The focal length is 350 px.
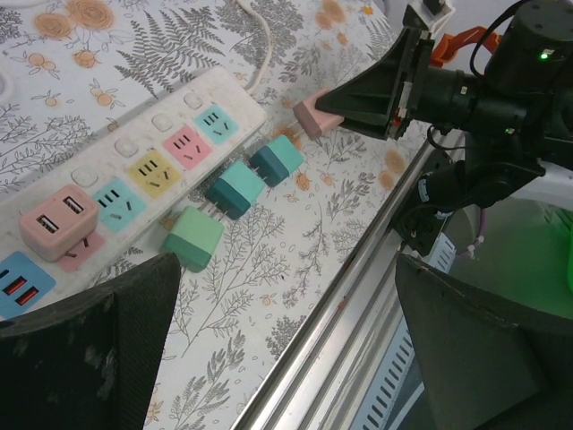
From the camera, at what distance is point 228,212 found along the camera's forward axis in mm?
347

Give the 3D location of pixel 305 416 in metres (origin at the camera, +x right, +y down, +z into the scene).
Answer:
(0.021, 0.189, 0.328)

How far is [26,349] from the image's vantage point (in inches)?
2.50

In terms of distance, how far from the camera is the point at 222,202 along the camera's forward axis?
33.9 cm

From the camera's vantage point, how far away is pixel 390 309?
1.381 ft

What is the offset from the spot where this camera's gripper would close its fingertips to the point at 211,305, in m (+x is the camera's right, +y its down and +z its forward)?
(-0.066, 0.063, 0.167)

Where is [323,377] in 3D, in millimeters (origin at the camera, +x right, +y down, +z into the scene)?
(41, 162, 350)

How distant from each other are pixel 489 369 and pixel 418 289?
0.044 m

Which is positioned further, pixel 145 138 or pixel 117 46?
pixel 117 46

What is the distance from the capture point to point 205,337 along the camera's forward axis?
306 mm

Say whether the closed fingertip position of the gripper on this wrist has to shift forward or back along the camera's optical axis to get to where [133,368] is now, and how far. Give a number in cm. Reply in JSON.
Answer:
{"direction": "back", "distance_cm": 4.3}

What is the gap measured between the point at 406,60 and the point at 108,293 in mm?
352

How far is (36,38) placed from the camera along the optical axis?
1.027 ft

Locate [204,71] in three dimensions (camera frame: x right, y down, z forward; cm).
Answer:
(-8.9, -16.3, 39.4)

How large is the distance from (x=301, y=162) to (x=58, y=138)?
23.1cm

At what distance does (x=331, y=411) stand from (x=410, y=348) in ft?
0.432

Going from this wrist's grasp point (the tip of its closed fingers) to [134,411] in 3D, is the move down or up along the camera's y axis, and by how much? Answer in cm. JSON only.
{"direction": "down", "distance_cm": 4.1}

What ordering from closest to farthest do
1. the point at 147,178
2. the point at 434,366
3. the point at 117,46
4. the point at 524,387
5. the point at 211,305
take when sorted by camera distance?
1. the point at 524,387
2. the point at 434,366
3. the point at 147,178
4. the point at 211,305
5. the point at 117,46

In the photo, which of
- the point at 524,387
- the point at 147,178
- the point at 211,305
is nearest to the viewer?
the point at 524,387

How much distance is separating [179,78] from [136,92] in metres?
0.052

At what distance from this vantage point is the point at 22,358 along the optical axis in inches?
2.46

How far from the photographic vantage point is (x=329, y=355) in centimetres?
36.1

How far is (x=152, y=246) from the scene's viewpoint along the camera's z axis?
12.11 inches

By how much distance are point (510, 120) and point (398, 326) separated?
254 millimetres

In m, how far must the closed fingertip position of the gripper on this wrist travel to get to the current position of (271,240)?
0.220

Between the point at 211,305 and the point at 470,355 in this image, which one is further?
the point at 211,305

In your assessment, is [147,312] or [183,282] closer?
[147,312]
